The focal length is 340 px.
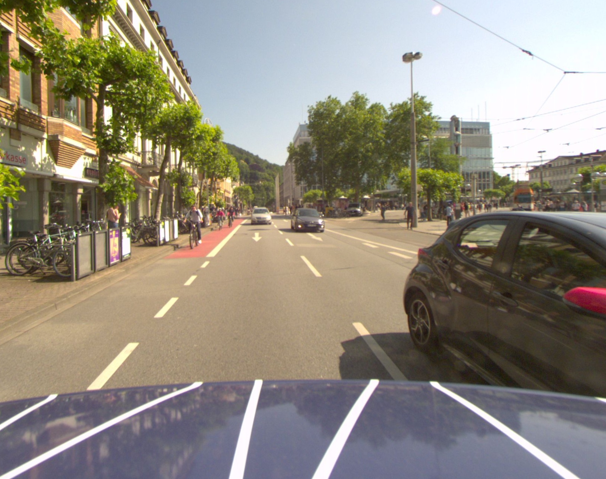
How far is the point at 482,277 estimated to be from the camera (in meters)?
4.15

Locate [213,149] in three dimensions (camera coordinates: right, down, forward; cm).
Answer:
(-579, -581, 2107)

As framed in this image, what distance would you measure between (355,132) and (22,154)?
39.5 metres

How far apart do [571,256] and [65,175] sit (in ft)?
53.5

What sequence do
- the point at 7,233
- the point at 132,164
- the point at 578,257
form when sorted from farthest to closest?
the point at 132,164, the point at 7,233, the point at 578,257

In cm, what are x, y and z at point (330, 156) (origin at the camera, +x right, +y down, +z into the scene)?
(423, -1367, 5619)

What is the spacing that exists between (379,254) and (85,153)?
13592 millimetres

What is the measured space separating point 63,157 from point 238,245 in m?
8.22

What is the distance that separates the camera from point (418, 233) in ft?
78.3

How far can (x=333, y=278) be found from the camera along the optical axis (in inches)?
336

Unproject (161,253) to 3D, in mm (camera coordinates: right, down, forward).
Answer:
(-5046, 505, 11704)

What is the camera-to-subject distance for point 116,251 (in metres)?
8.51

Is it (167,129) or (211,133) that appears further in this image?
(211,133)

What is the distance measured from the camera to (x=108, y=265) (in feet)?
26.4

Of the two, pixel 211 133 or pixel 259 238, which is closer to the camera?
pixel 211 133

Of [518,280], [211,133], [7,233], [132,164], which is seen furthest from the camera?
[132,164]

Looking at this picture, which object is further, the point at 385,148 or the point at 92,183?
the point at 385,148

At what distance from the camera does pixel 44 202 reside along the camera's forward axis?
1196cm

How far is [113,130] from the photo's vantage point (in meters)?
10.5

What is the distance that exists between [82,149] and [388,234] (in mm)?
18308

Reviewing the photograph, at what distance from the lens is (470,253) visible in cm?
337

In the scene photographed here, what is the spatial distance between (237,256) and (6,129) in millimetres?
8599

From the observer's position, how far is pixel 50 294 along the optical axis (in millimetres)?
6137
